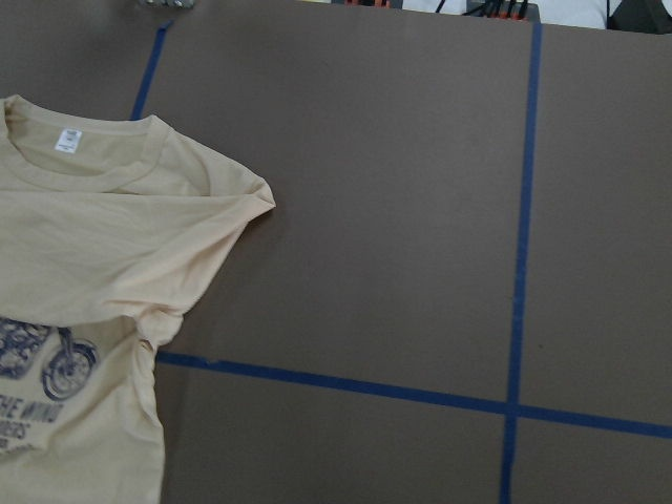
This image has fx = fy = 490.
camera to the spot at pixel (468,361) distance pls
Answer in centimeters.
It's about 42.0 centimeters away.
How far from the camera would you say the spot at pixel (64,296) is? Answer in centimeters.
Roughly 44.7 centimeters.
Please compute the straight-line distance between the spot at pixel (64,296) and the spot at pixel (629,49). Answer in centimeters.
~61.4 centimeters
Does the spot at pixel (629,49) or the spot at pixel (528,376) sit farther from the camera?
That would be the spot at pixel (629,49).
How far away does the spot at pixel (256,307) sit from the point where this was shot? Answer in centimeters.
44.0 centimeters, roughly.
